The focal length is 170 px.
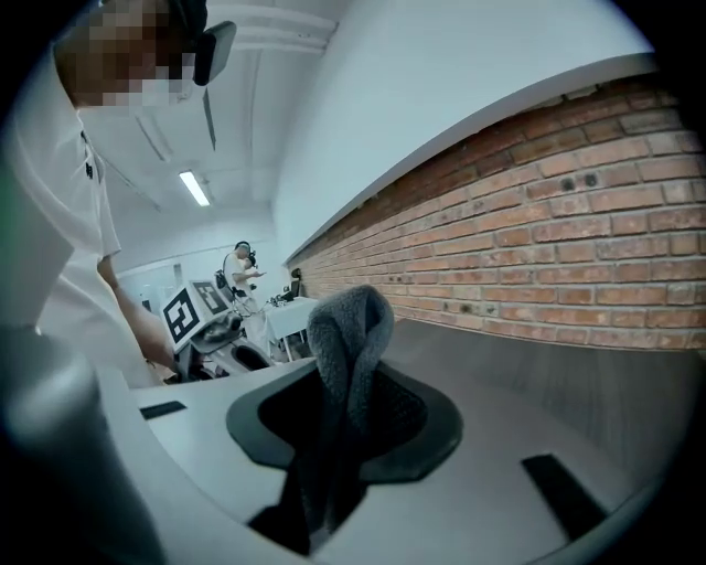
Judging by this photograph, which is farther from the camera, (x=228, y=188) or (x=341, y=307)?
(x=228, y=188)

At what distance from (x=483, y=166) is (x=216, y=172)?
3.596 meters

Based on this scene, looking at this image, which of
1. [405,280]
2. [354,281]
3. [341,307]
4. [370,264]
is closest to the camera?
[341,307]

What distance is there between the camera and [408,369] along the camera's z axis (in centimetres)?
45.8

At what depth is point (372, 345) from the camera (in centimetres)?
9.4

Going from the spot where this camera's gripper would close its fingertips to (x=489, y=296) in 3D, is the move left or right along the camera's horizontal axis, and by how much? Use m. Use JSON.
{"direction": "right", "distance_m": 0.485}

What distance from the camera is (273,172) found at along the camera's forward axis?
8.688 feet

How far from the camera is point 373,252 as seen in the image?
40.02 inches

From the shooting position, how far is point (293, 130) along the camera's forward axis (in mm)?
1481

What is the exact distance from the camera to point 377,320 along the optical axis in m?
0.102

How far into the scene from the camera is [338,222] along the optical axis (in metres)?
1.340

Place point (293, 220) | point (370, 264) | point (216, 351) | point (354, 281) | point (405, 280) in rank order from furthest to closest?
point (293, 220)
point (354, 281)
point (370, 264)
point (405, 280)
point (216, 351)

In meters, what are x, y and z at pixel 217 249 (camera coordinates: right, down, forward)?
(-3.185, -0.665, 3.305)

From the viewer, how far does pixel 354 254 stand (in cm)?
121.2

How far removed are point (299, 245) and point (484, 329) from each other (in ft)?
6.418

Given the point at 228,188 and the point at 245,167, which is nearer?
the point at 245,167

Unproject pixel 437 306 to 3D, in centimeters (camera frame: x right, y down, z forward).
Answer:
(37.8, 12.5, 68.6)

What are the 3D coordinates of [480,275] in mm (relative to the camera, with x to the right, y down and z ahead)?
(451, -9, 502)

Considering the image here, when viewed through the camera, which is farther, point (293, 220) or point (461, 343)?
point (293, 220)

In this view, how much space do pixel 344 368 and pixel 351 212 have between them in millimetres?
1175

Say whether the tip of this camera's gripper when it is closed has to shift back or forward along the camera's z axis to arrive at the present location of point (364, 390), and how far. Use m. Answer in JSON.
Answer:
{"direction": "back", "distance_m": 0.023}

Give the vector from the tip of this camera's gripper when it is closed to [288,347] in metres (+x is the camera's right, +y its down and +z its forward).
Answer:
(-0.712, 0.729, 1.632)

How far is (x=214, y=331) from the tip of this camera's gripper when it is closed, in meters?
0.186

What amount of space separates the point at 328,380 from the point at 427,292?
73.3cm

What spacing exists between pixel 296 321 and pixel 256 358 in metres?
1.715

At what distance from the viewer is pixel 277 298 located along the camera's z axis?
2086 millimetres

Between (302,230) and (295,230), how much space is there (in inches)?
14.23
